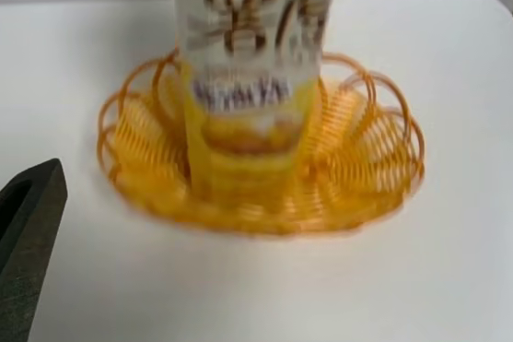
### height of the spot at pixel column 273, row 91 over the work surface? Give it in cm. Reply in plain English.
It's 14.1 cm up.

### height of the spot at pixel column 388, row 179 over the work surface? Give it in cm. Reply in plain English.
It's 3.2 cm up.

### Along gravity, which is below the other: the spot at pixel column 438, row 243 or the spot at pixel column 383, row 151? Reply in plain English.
It's the spot at pixel column 438, row 243.

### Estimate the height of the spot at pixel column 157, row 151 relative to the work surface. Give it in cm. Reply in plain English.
It's 4.1 cm up.

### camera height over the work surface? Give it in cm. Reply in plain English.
It's 34.8 cm up.

